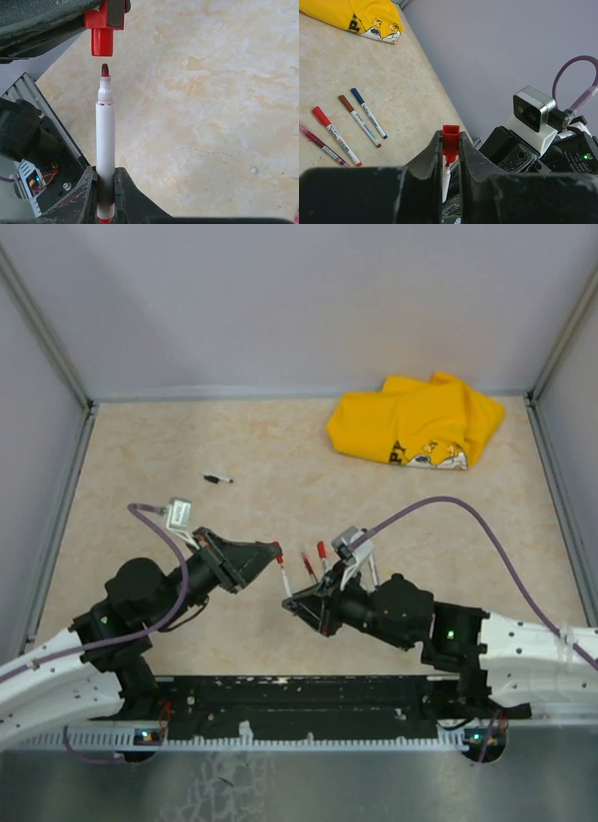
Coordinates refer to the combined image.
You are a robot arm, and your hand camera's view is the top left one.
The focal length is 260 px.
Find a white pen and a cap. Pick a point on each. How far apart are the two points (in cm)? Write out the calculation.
White pen: pixel (105, 131), depth: about 12.0 cm
Cap: pixel (101, 39), depth: about 10.1 cm
Difference in the image plane: about 3.5 cm
Depth difference = 12.0 - 10.1 = 1.9 cm
Distance = sqrt(difference in the image plane^2 + depth difference^2) = sqrt(3.5^2 + 1.9^2) = 4.0 cm
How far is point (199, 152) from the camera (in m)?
0.354
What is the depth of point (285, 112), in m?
0.320
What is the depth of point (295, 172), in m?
0.287
